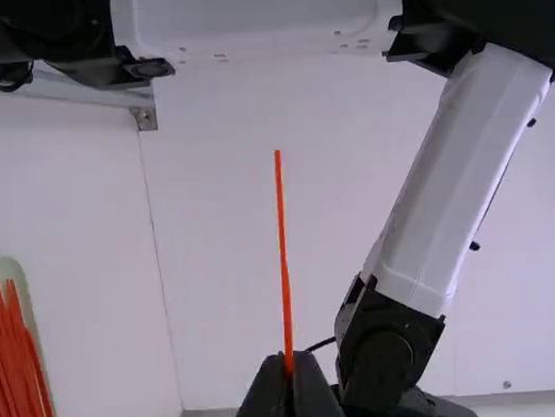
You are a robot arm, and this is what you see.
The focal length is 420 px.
What depth would a depth sensor at the camera report for the spot at (x=343, y=338)? Answer: roughly 27.1 centimetres
which is deeper the spot at (x=475, y=57) or the spot at (x=69, y=409) Answer: the spot at (x=69, y=409)
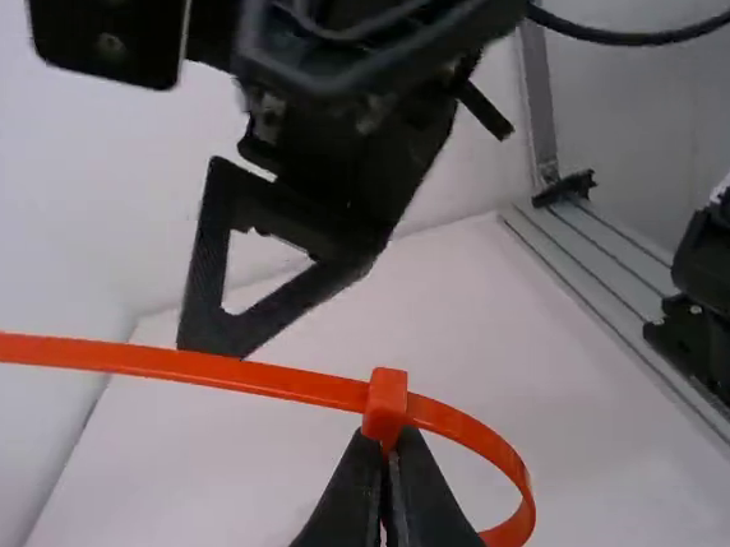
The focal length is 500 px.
What depth would a depth sensor at the camera report for the spot at (x=65, y=157)? Answer: roughly 78.0 centimetres
which is deeper the spot at (x=551, y=506) or the spot at (x=566, y=241) Answer: the spot at (x=566, y=241)
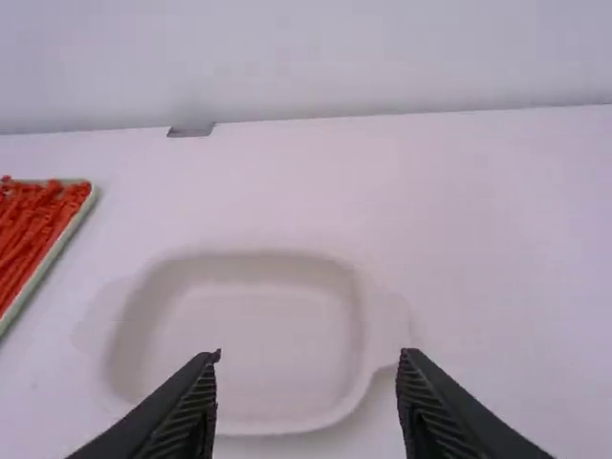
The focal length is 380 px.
What depth would a depth sensor at the camera report for the empty dish at pixel (x=244, y=331)? Answer: roughly 30.4 centimetres
which is deeper the spot at (x=352, y=17) or the spot at (x=180, y=320) Answer: the spot at (x=352, y=17)
